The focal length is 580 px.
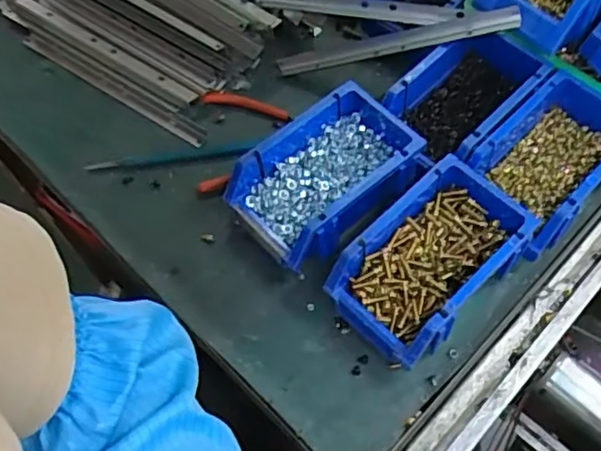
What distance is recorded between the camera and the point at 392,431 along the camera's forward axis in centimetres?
45.7

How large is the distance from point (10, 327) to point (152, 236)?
12.49 inches

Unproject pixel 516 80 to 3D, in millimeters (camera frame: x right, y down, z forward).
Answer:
(217, -146, 566)

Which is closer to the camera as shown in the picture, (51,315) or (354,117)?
(51,315)

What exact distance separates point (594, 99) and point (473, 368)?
0.277 metres

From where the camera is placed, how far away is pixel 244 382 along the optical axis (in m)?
0.490

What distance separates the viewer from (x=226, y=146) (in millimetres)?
605

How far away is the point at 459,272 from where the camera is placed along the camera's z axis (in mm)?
480

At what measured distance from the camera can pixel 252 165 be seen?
528 millimetres

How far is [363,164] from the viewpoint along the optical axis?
0.546 m

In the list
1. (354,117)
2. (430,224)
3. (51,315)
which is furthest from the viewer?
(354,117)

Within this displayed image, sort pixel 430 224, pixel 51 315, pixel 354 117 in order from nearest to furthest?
1. pixel 51 315
2. pixel 430 224
3. pixel 354 117

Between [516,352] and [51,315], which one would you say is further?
[516,352]

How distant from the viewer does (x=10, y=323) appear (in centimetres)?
25.8

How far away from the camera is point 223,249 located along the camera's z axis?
557 millimetres

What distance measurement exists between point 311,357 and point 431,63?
29.7cm

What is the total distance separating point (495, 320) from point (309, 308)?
168 millimetres

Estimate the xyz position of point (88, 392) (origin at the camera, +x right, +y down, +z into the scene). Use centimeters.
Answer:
(-10.1, 8.1, 29.4)

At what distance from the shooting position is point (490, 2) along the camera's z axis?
0.575m

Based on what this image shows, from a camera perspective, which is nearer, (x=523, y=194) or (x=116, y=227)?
(x=523, y=194)

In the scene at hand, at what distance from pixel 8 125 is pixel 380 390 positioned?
46.2cm

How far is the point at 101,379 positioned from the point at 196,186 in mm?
309

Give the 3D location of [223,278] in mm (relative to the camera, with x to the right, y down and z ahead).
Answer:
(-68, 49, 546)
